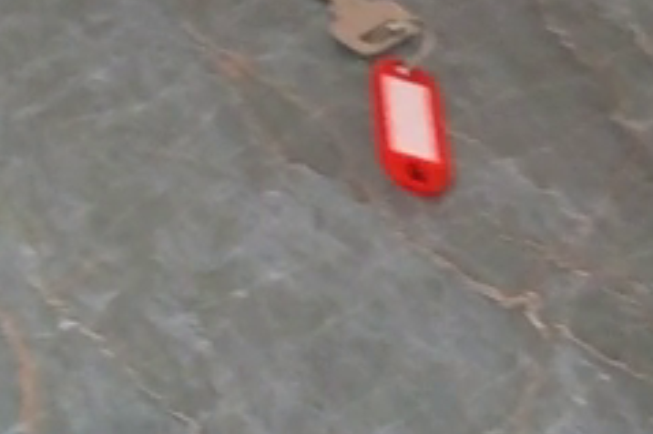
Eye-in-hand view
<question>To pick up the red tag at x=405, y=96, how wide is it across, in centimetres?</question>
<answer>2.0</answer>
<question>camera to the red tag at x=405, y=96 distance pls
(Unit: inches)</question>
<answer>12.3</answer>
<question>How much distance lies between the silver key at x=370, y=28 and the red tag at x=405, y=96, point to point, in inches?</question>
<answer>1.4</answer>
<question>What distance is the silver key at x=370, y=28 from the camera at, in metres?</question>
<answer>0.334</answer>
